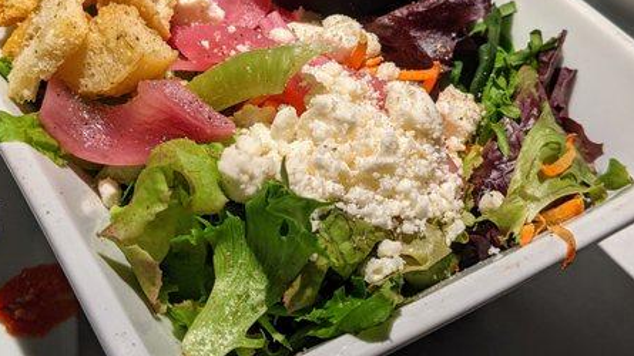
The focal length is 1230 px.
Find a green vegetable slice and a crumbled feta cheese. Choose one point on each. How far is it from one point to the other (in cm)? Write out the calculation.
Green vegetable slice: pixel (251, 74), depth: about 34.2 cm
Crumbled feta cheese: pixel (355, 153), depth: about 32.4 cm
Gap in the image plane: about 3.5 cm
Depth gap = 34.2 - 32.4 = 1.8 cm
Straight-line distance = sqrt(gap in the image plane^2 + depth gap^2) = sqrt(3.5^2 + 1.8^2) = 3.9 cm
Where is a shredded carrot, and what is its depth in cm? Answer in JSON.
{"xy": [567, 241], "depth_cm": 31.9}
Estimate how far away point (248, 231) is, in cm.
31.5
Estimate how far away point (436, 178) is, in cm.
33.4
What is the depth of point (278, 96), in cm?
35.1
